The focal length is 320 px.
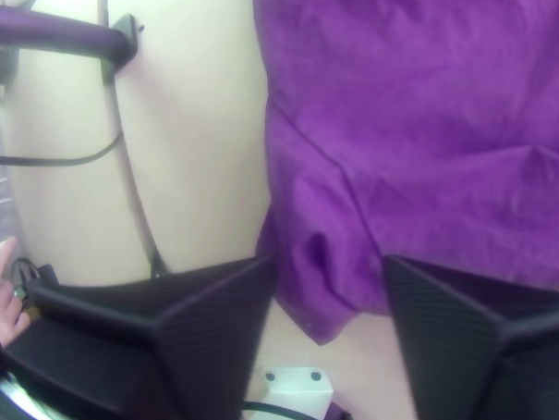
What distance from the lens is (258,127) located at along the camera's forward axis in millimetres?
189

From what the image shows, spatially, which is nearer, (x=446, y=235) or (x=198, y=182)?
(x=446, y=235)

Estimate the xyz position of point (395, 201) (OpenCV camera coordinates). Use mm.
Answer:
(46, -3, 121)

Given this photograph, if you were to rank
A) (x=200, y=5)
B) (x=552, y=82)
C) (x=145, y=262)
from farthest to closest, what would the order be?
(x=145, y=262)
(x=200, y=5)
(x=552, y=82)

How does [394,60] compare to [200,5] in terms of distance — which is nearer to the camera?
[394,60]

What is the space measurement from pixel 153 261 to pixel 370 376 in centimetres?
19.1

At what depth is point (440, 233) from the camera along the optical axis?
0.119 metres

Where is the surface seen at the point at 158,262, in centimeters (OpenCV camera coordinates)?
(-10.2, 4.5, 25.0)

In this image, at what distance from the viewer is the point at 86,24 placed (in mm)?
183

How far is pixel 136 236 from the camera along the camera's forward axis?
10.17 inches

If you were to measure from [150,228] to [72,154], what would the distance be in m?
0.142

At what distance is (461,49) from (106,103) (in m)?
0.277

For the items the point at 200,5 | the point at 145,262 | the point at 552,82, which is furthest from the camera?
the point at 145,262

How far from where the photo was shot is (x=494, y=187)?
0.112m

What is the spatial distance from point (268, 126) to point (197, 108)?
9.5 cm

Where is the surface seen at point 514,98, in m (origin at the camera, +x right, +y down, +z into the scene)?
(0.110, -0.052, 0.113)

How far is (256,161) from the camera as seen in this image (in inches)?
7.65

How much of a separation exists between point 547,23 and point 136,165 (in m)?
0.296

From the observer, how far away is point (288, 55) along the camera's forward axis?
0.138 m

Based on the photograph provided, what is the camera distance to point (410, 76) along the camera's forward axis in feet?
0.408

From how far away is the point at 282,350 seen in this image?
220mm

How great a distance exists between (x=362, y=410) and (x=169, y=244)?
198 mm
